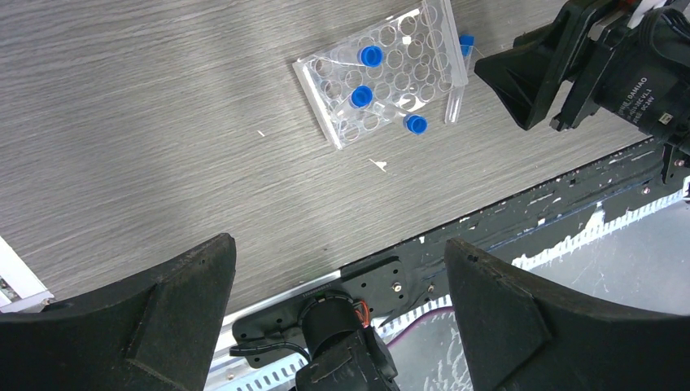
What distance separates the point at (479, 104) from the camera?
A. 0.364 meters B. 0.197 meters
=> A. 0.364 meters
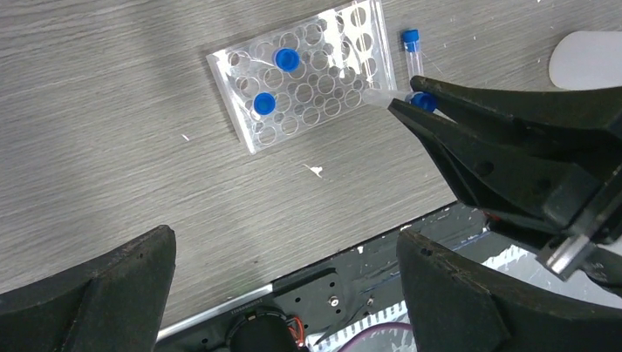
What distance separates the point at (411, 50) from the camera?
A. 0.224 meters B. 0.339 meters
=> B. 0.339 meters
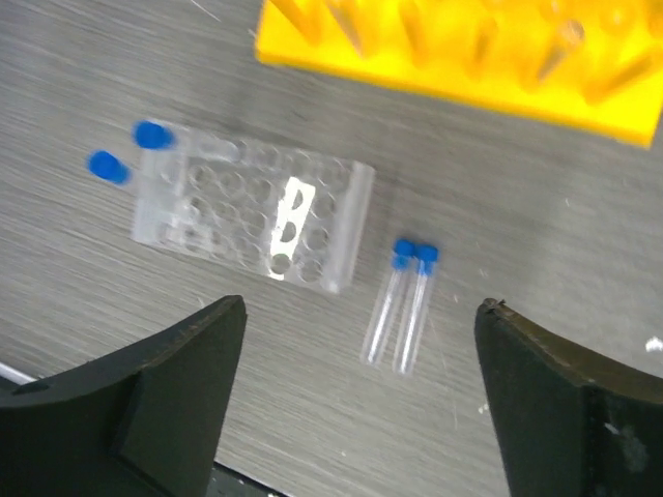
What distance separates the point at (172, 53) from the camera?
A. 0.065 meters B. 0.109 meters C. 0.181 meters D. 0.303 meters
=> D. 0.303 meters
